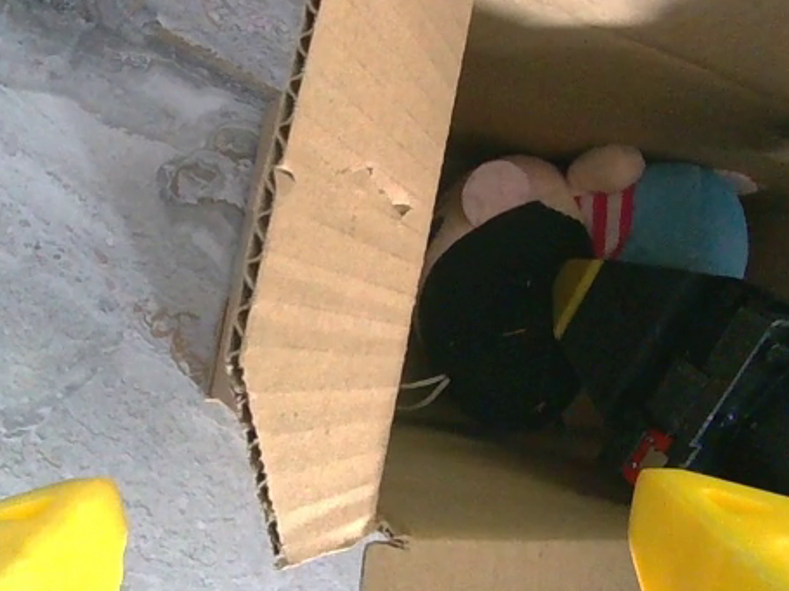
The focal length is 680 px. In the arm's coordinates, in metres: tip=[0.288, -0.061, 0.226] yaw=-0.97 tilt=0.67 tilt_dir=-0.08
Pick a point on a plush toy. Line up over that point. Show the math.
Plush toy: pixel (668, 220)
Going straight down, the gripper lands at: (307, 467)
Offset right in the picture ≈ 0.186 m
Offset up in the picture ≈ 0.058 m
Picture right, in the arm's axes = (cos(yaw), sin(yaw)) = (cos(-0.97), sin(-0.97)) = (0.565, -0.825)
Picture up, in the arm's axes = (-sin(yaw), cos(yaw)) = (0.825, 0.565)
Move = offset right × picture right + offset up × picture up = 0.186 × (0.565, -0.825) + 0.058 × (0.825, 0.565) = (0.153, -0.121) m
Goal = tip + move = (0.288, -0.061) + (0.153, -0.121) = (0.441, -0.182) m
Length of the move = √(0.153² + (-0.121)²) = 0.195 m
Lined up before moving (within 0.02 m)? 0.195 ≥ 0.02, so no
